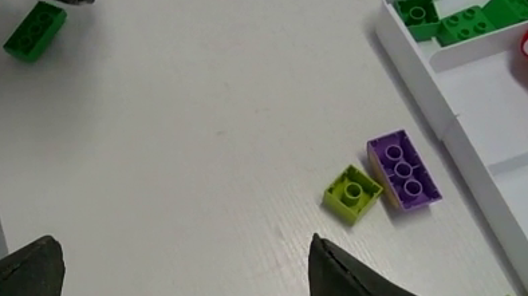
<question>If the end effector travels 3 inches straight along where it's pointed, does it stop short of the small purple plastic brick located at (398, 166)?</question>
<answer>yes</answer>
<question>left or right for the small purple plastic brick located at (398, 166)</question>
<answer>right</answer>
